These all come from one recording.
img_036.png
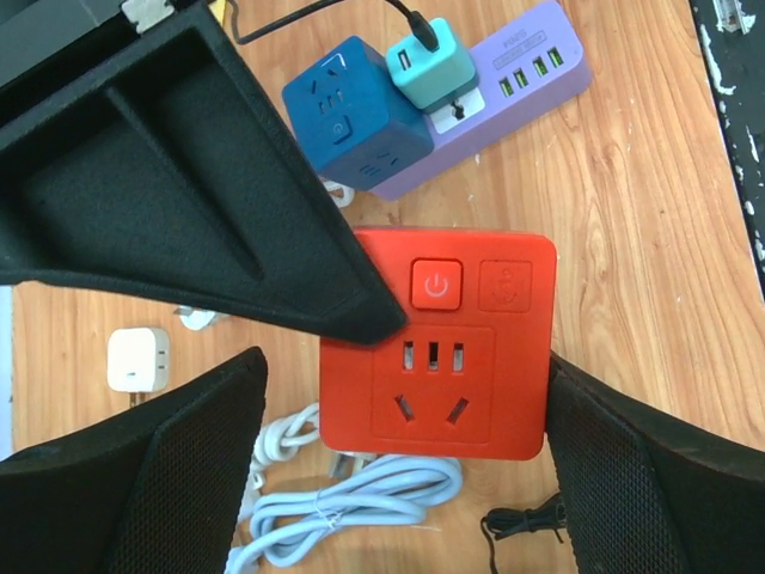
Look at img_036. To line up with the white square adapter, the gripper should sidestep left.
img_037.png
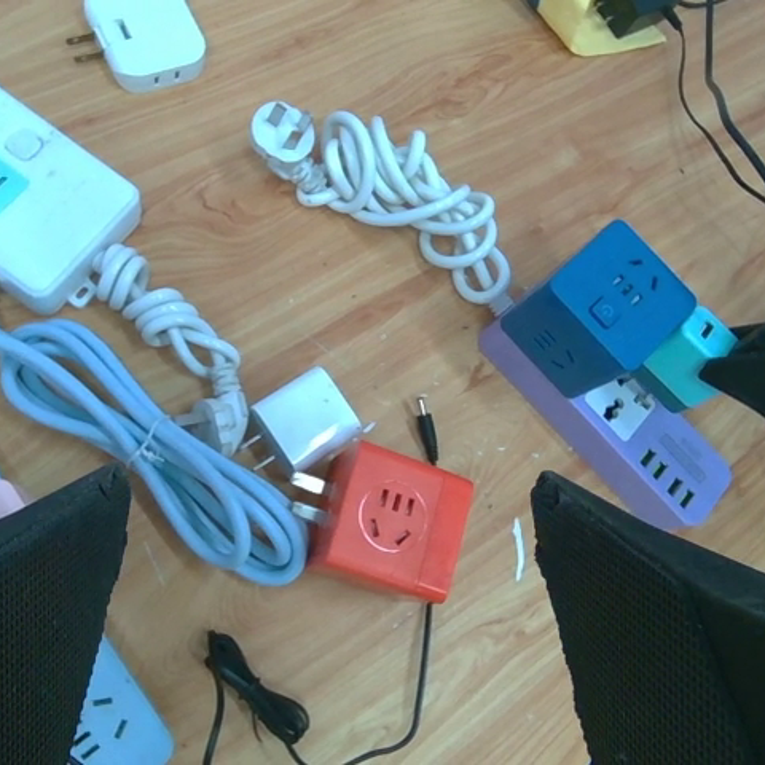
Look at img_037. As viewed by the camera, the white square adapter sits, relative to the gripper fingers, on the left.
